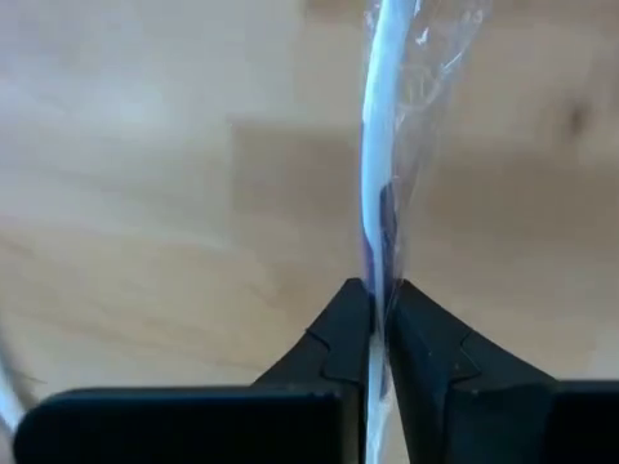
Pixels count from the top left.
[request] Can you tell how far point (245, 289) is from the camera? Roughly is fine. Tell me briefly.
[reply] Measured from the camera, point (245, 289) is 6 inches away.
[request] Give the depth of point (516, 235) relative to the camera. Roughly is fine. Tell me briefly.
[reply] In this image, the depth of point (516, 235) is roughly 4 inches.
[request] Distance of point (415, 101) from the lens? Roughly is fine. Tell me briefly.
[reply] In camera coordinates, point (415, 101) has a depth of 4 inches.
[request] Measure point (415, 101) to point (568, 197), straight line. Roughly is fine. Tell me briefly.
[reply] A string stretched from point (415, 101) to point (568, 197) would measure 2 inches.
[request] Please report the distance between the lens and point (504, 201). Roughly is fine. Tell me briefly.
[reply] Measured from the camera, point (504, 201) is 4 inches away.
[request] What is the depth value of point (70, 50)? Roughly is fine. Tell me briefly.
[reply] Measured from the camera, point (70, 50) is 5 inches away.
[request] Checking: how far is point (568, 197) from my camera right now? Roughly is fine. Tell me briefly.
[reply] In camera coordinates, point (568, 197) has a depth of 4 inches.
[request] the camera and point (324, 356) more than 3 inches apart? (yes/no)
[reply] No.
